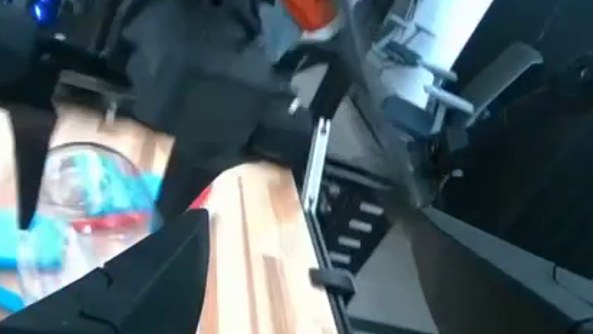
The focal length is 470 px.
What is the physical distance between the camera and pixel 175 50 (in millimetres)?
170

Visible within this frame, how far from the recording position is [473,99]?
2.401 m

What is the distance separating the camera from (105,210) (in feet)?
1.707

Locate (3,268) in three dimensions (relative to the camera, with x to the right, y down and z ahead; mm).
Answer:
(-264, 92, 405)

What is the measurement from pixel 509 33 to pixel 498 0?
285 millimetres

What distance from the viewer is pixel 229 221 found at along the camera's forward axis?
610 mm

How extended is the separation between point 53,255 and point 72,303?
436mm

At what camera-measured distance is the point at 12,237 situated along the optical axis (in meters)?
0.422

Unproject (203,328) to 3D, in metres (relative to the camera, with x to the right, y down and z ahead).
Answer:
(-0.091, 0.157, 0.452)

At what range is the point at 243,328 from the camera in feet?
1.555

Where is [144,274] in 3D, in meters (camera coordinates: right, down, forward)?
(-0.024, 0.017, 0.071)

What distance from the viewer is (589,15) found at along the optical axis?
87.49 inches

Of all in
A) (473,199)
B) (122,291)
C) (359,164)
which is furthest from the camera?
(473,199)

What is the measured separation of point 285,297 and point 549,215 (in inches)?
81.93

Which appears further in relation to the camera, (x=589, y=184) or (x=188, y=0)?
(x=589, y=184)

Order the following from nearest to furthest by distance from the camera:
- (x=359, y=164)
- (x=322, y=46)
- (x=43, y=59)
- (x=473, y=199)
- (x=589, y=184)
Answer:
(x=43, y=59) < (x=322, y=46) < (x=359, y=164) < (x=589, y=184) < (x=473, y=199)

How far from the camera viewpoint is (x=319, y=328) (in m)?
0.521

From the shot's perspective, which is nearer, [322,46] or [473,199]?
[322,46]

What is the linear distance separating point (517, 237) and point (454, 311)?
2.544 m

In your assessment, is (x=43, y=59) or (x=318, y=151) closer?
(x=43, y=59)

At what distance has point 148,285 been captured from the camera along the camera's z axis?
0.224 feet

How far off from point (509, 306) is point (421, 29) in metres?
4.147

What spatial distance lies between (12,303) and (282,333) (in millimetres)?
258
